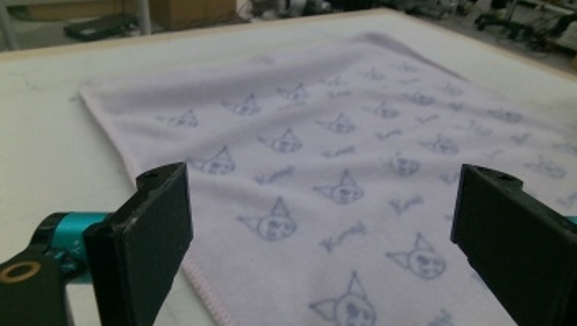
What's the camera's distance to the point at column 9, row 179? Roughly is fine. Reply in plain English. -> The z-distance from the camera to the point at column 9, row 179 is 20 centimetres.
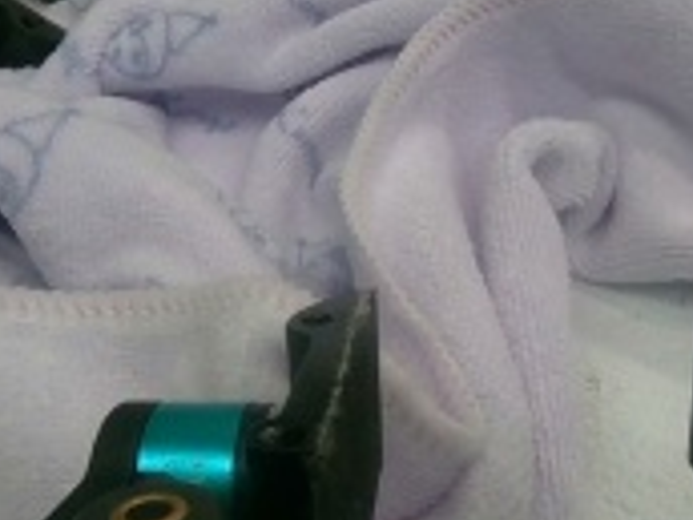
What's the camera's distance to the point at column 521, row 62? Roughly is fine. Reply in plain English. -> The z-distance from the camera to the point at column 521, row 62 is 17 centimetres.
